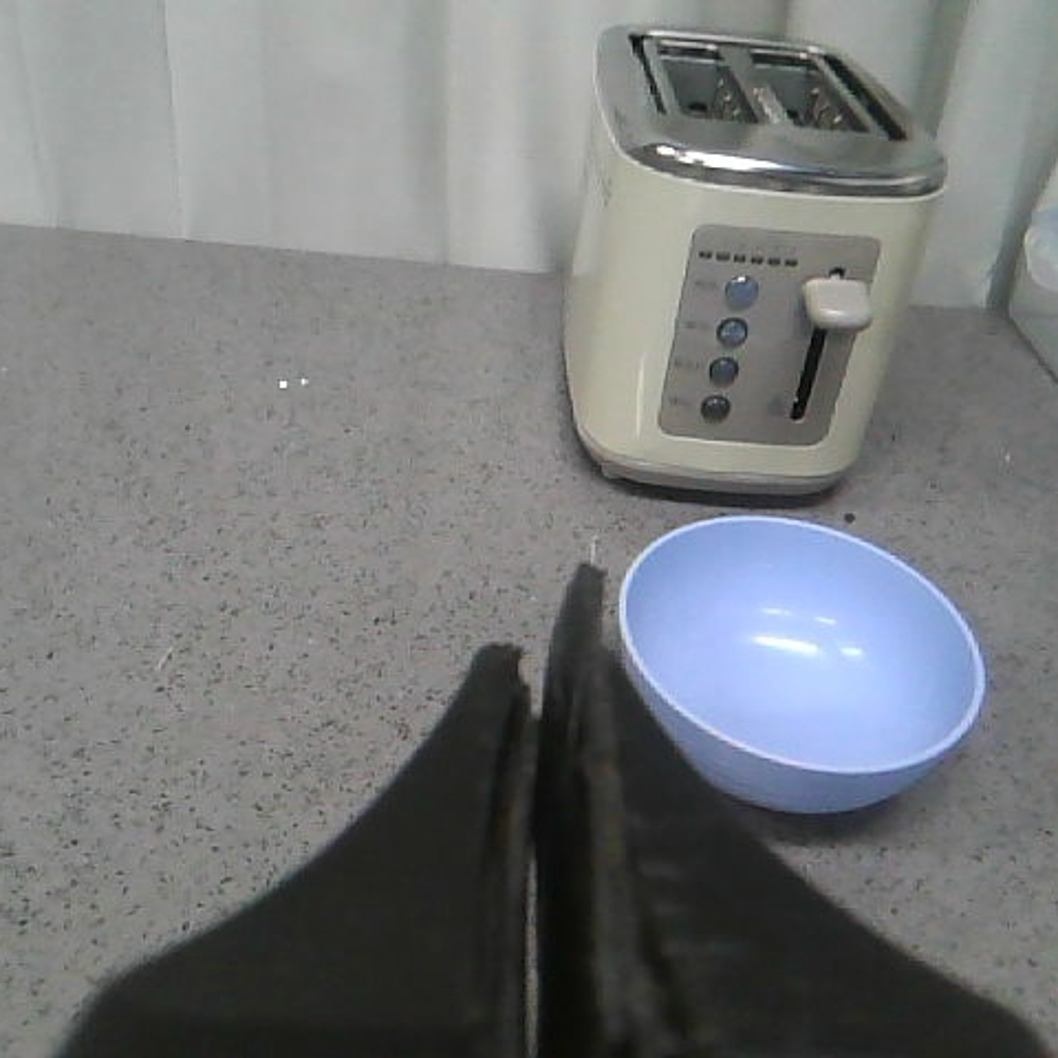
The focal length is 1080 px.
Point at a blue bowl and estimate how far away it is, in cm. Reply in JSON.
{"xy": [803, 662], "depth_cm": 44.8}
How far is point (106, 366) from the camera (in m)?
0.60
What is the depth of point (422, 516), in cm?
52.1
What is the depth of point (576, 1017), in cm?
7.7
